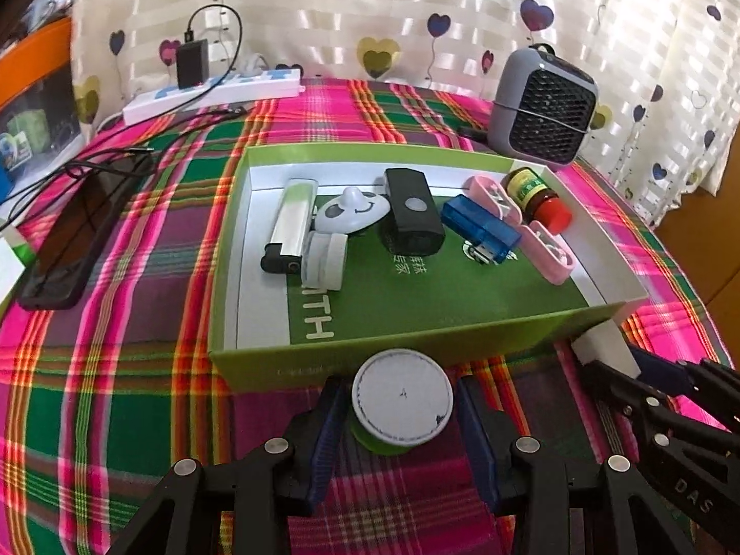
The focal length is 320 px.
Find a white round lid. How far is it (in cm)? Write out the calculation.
Position in the image: (403, 401)
Edges: (350, 402), (453, 402)
Size in pixels = 453 - 350 = 103 px
True size ≈ 3.4 cm
Distance = focal length · true size / size in pixels = 320 · 3.4 / 103 = 10.6 cm
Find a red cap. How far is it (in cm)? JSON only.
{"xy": [553, 214], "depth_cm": 20.6}
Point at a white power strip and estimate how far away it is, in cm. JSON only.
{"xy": [214, 96], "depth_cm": 28.2}
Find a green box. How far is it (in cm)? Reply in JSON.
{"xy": [348, 352], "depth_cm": 10.5}
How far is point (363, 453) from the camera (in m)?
0.113
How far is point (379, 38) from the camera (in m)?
0.356
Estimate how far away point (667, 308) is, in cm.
21.7
